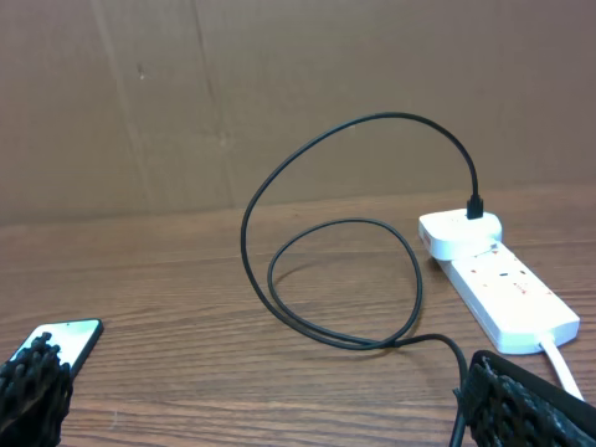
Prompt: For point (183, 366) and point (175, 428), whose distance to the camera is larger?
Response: point (183, 366)

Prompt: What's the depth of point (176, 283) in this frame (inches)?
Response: approx. 18.4 inches

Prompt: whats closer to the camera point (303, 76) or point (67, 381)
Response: point (67, 381)

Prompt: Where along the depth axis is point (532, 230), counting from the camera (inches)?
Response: approx. 19.1 inches

